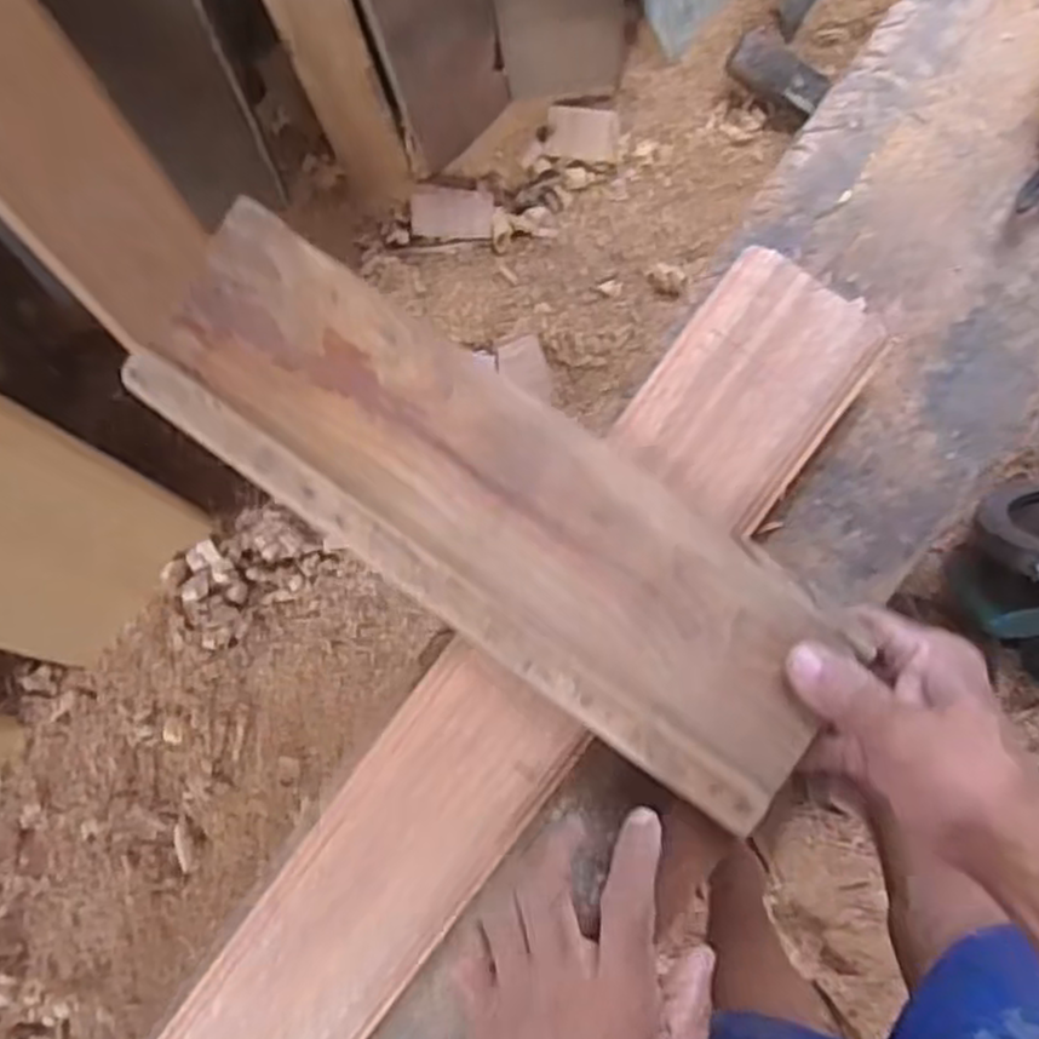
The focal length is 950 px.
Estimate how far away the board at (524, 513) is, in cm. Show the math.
Edge pixels: (193, 288), (809, 743)
Real span ~ 38.5 cm
Apparent span = sqrt((809 - 193)**2 + (743 - 288)**2) = 766 px
Depth = focal length * real span / apparent span = 950 * 38.5 / 766 = 47.7 cm
